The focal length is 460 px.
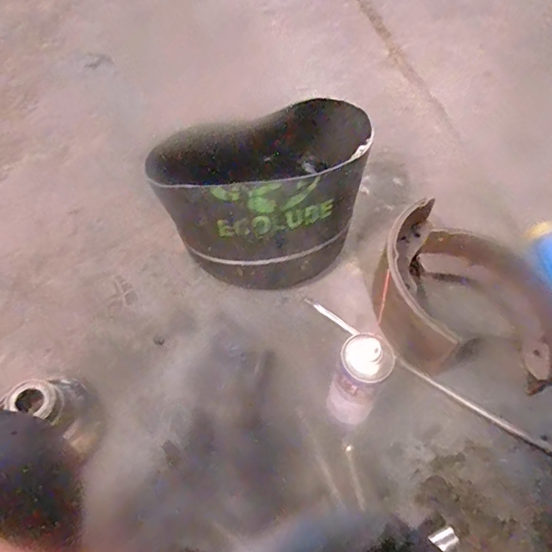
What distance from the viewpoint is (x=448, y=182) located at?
0.957 meters

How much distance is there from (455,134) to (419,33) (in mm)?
462

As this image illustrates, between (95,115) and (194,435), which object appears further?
(95,115)

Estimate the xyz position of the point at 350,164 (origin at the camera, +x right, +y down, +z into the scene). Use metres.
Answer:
(0.111, -0.167, 0.684)

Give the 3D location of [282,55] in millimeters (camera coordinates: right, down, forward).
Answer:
(18, -598, 1235)

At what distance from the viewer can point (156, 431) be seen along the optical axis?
676mm

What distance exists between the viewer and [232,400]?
2.327ft

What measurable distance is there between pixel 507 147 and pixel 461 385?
602mm

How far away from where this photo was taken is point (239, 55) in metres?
1.315

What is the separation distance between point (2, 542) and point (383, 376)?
405mm

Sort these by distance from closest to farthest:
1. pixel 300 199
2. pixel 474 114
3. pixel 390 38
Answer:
1. pixel 300 199
2. pixel 474 114
3. pixel 390 38

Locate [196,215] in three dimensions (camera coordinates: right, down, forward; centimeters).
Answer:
(-11.9, -9.1, 68.2)

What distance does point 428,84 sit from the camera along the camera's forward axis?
3.840ft

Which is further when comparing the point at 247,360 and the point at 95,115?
the point at 95,115

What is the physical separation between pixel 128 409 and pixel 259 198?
0.371 meters

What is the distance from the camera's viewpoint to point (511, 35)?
1.325 metres

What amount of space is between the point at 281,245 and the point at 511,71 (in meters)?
0.915

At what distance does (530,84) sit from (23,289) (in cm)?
125.3

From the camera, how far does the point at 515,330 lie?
0.745m

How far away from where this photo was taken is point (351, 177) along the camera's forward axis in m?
0.697

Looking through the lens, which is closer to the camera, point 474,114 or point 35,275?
point 35,275

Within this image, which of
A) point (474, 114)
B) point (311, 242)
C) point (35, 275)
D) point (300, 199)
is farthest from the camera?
point (474, 114)

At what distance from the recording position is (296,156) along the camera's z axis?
0.775 meters
